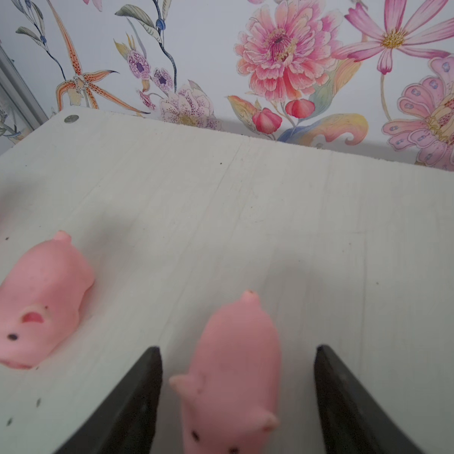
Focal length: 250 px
how far is the hand from the pink pig at [226, 390] at the finger tips
A rough figure will do.
0.02 meters
